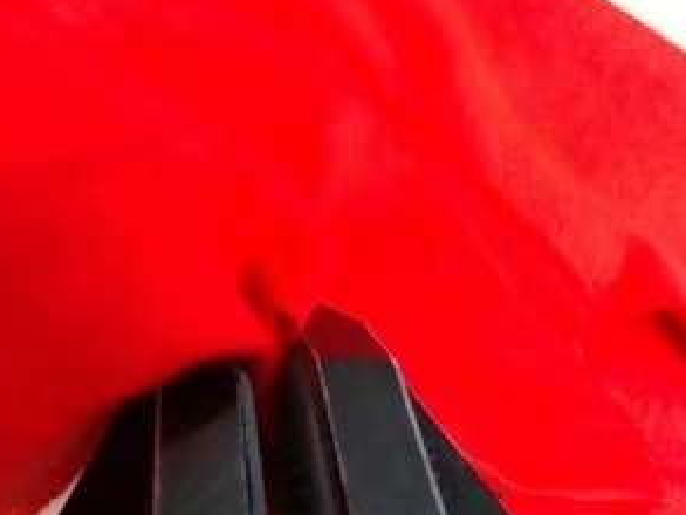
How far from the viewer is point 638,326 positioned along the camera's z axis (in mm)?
178

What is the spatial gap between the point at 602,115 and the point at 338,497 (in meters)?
0.143

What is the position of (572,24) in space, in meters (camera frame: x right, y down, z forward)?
(0.045, -0.047, 0.192)

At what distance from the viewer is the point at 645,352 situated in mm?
177

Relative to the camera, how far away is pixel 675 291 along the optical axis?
18.0 cm

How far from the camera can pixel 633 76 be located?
7.80 inches

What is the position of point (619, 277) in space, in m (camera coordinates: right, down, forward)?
(0.049, 0.004, 0.176)

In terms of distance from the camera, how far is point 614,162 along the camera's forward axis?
0.620 ft

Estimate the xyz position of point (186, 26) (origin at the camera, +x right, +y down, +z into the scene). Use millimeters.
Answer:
(-20, -30, 115)

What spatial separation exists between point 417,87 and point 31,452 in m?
0.104

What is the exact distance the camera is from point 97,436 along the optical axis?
6.9cm

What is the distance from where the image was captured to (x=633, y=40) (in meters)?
0.201

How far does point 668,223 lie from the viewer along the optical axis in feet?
0.626

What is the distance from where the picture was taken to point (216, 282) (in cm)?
7.3
